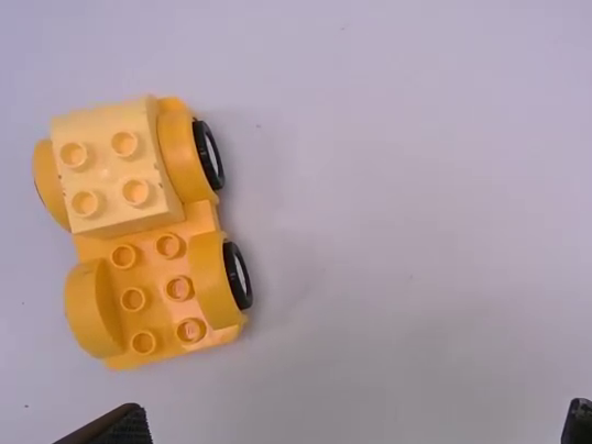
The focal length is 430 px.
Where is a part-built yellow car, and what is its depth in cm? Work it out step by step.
Pixel: (152, 291)
Endpoints: (111, 105), (172, 357)
Apparent size = √((172 - 111)² + (357 - 105)²) = 259 px
Physical size ≈ 9.0 cm
Depth = focal length · physical size / apparent size = 430 · 9.0 / 259 = 14.9 cm
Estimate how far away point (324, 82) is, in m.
0.185
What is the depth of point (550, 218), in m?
0.189
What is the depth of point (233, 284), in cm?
15.3
